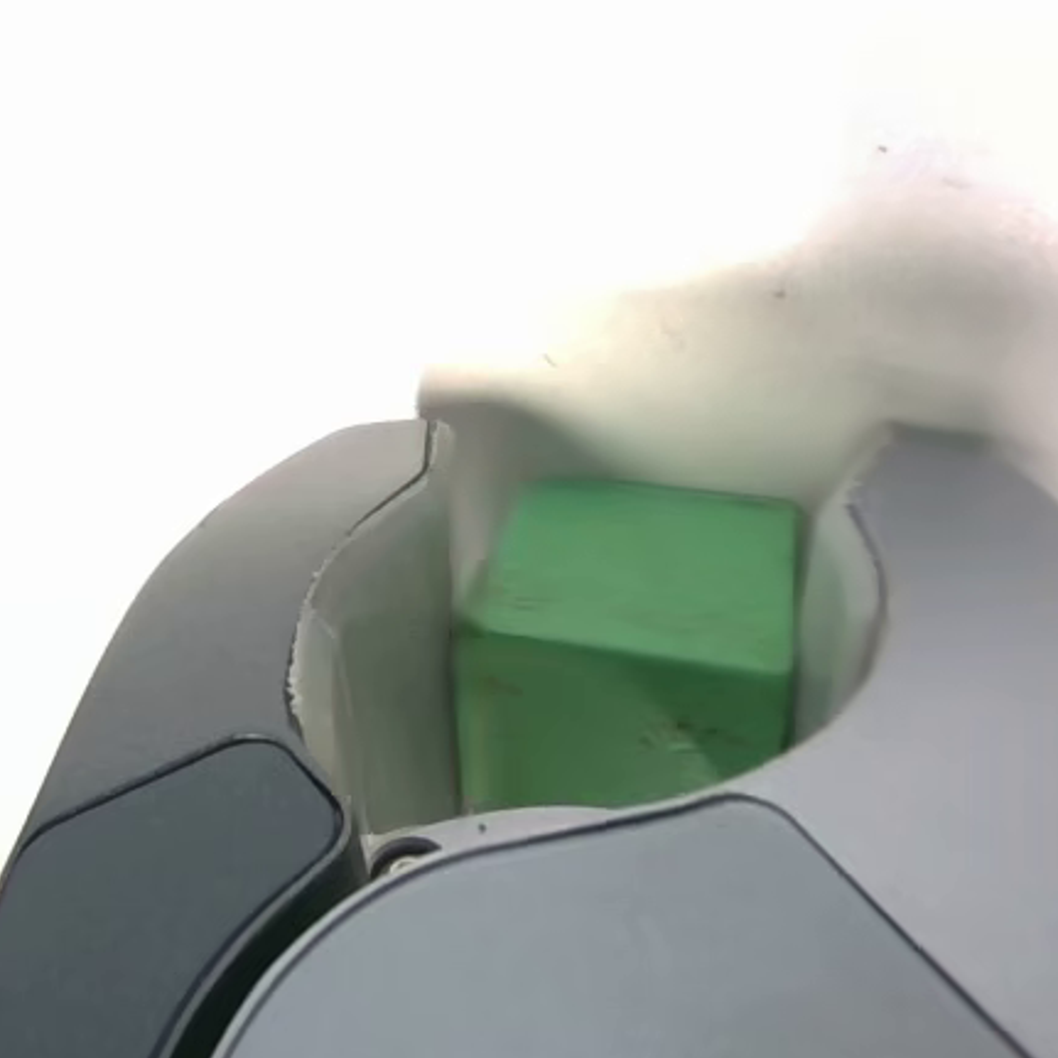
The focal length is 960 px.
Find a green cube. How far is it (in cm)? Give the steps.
Location: (627, 624)
Edges: (455, 645), (794, 645)
Span in the image = 794 - 455 = 339 px
Physical span ≈ 4.0 cm
Distance = focal length * physical span / span in the image = 960 * 4.0 / 339 = 11.3 cm
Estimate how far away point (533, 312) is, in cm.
13.7
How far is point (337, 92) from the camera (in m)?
0.129
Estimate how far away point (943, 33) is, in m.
0.104
